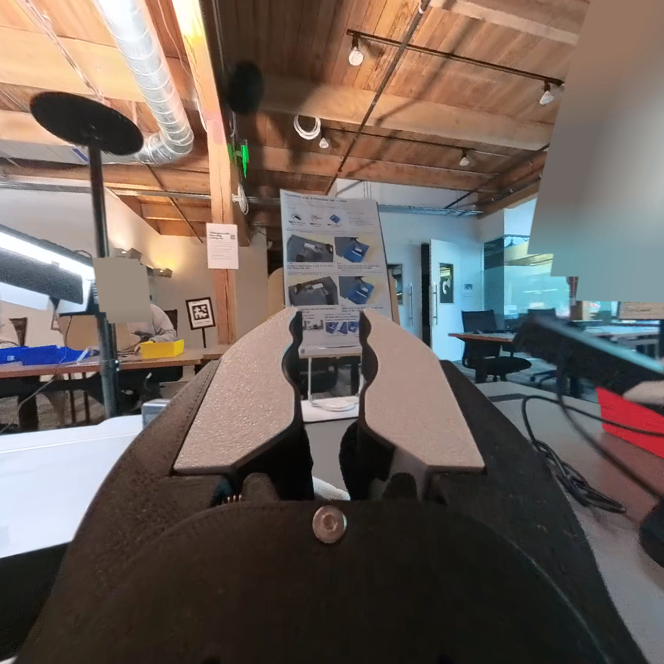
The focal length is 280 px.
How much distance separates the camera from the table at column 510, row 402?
About 0.75 m.
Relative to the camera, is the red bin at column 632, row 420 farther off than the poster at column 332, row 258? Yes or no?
No.
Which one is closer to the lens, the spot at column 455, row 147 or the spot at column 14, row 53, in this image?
The spot at column 14, row 53.
